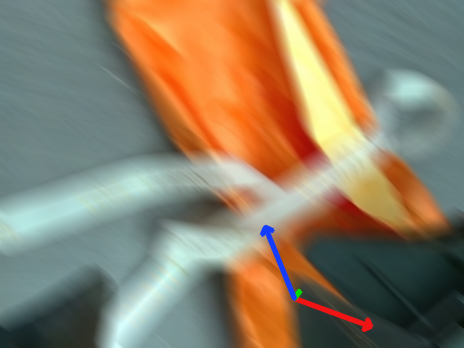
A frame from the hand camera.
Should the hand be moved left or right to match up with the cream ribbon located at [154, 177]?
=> Left
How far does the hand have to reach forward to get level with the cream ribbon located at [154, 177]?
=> Around 13.8 centimetres
